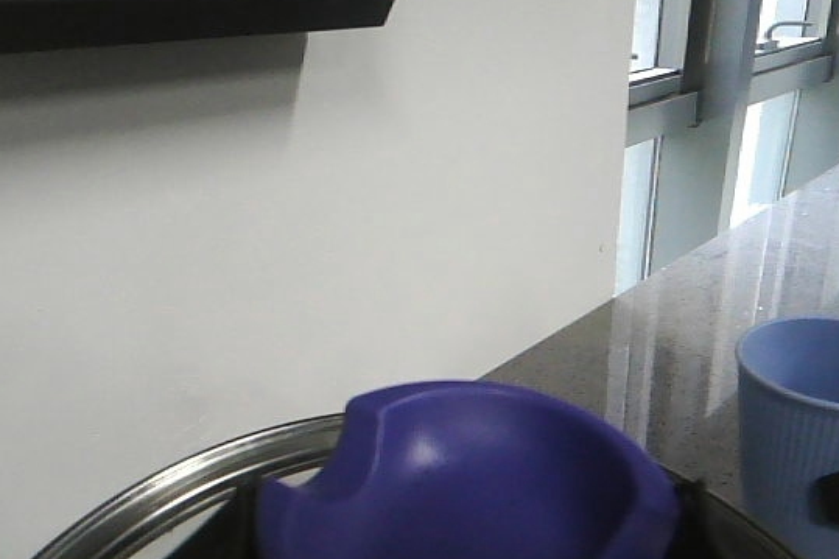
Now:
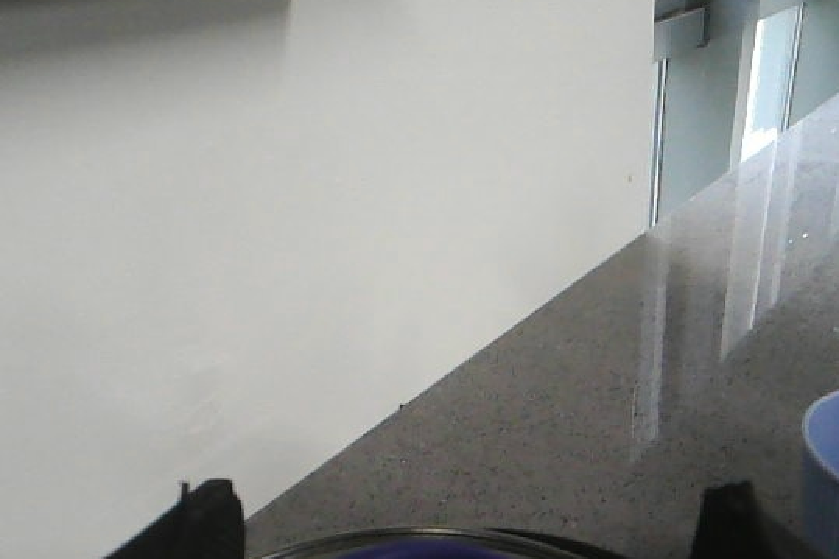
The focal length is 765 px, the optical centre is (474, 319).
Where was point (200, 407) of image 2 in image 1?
[193, 426]
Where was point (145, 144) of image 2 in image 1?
[167, 202]
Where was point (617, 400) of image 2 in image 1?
hidden
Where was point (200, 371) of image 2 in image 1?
[196, 394]
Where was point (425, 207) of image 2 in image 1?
[406, 265]
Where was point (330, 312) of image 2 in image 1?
[315, 351]
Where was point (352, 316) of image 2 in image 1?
[334, 356]
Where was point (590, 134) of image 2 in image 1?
[564, 208]
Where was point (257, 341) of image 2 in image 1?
[248, 372]
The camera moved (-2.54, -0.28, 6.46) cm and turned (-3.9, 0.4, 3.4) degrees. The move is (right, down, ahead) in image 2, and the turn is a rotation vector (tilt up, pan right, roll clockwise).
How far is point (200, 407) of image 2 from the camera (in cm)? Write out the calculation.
In image 1: (193, 426)
Lens distortion: small
With the camera's turn undone = (193, 426) rotated by (3.9, -0.4, -3.4) degrees = (194, 390)
Parallax in y = 390 - 407 = -17 px
Pixels from centre = 390 - 319 = 71 px
Depth = (focal length × move down - pixels from centre × move ahead) / parallax = (765 × (-0.28) - 71 × 6.46) / (-17) = (-214.2 - 458.66) / (-17) = -672.86 / (-17) = 39.6 cm
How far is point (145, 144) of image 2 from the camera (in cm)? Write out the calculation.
In image 1: (167, 202)
Lens distortion: small
With the camera's turn undone = (167, 202) rotated by (3.9, -0.4, -3.4) degrees = (149, 167)
Parallax in y = 167 - 144 = 23 px
Pixels from centre = 167 - 319 = -152 px
Depth = (focal length × move down - pixels from centre × move ahead) / parallax = (765 × (-0.28) - (-152) × 6.46) / 23 = (-214.2 - (-981.92)) / 23 = 767.72 / 23 = 33.4 cm
